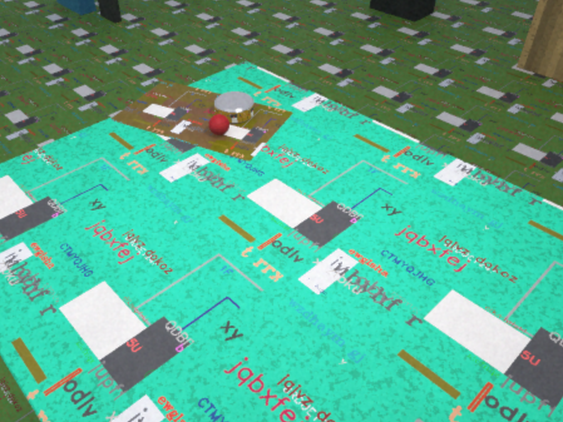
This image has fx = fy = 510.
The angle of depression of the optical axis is 42 deg.
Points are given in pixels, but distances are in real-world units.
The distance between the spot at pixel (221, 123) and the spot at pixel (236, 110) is 0.059 m.
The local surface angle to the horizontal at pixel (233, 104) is 2 deg.
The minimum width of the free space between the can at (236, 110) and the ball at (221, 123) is 0.017 m.
